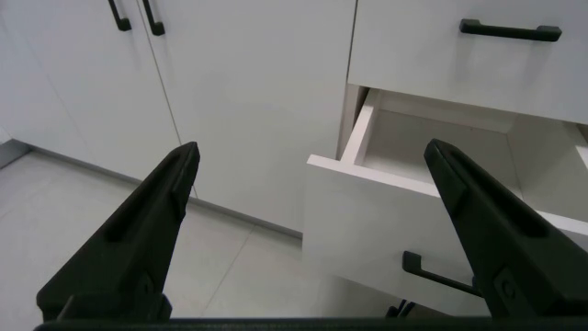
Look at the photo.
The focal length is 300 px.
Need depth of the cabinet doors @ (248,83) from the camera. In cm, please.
That's 55.2 cm.
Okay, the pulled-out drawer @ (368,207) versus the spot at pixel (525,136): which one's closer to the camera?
The pulled-out drawer @ (368,207) is closest.
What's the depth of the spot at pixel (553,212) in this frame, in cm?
45.0 cm or so.
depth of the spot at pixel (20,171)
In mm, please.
1033 mm, roughly.
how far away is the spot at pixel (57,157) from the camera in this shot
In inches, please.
Maybe 42.1 in.
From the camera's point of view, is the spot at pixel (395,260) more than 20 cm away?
Yep.
